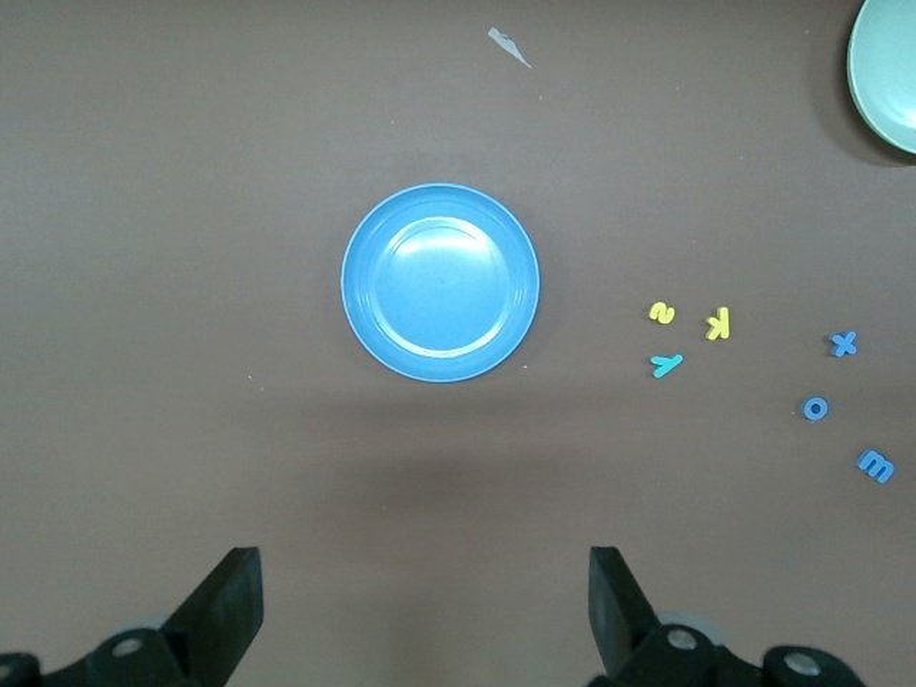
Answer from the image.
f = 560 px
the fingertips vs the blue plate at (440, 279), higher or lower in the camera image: lower
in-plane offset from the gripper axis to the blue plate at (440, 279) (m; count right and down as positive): [-0.013, -0.098]
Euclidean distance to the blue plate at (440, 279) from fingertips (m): 0.423
